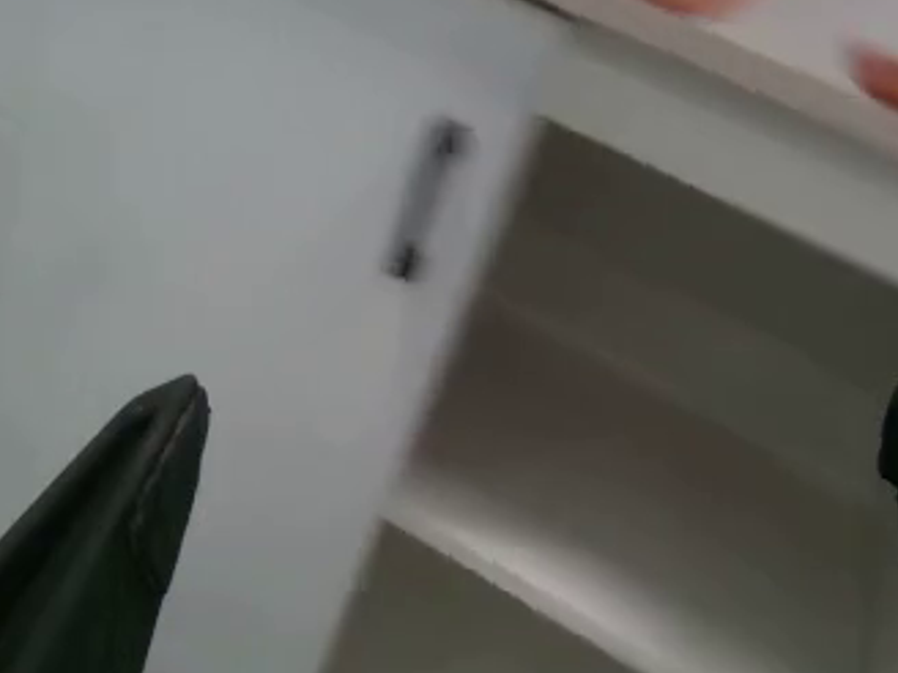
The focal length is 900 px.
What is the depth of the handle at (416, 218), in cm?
54.9
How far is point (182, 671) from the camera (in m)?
0.798
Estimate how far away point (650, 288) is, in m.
0.927
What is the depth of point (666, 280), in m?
0.918
